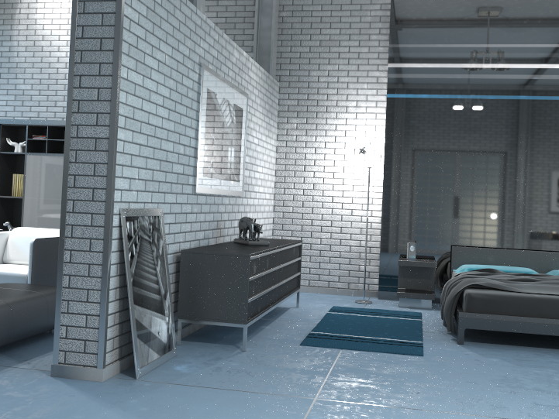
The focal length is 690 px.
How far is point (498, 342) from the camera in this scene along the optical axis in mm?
5633

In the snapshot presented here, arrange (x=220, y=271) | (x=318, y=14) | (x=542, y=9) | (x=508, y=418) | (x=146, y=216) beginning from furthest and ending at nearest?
(x=318, y=14)
(x=542, y=9)
(x=220, y=271)
(x=146, y=216)
(x=508, y=418)

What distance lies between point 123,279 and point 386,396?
167 centimetres

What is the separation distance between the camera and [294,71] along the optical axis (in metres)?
8.25

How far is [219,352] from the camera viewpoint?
4796mm

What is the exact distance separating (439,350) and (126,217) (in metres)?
2.59

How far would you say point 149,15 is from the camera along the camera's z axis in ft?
14.0

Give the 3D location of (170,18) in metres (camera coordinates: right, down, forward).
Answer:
(-0.74, -1.30, 4.63)

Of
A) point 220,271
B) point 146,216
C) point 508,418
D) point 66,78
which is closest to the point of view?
point 508,418

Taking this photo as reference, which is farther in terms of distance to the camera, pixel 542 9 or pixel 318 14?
pixel 318 14

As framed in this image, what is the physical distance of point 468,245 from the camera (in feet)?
25.3

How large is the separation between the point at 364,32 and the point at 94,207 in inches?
201

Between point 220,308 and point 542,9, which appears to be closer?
point 220,308

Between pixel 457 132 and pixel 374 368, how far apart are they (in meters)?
3.98

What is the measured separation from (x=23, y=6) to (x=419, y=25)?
5134 millimetres

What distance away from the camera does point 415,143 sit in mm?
7821

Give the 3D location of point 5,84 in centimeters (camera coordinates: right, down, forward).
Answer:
(-362, -166, 901)

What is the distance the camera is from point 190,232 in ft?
17.3

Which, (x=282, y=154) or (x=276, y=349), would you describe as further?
(x=282, y=154)

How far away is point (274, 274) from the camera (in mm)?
5837

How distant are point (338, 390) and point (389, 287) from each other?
4.04 m

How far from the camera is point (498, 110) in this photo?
764 centimetres

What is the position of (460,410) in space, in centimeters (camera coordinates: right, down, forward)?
(96, 106, 368)
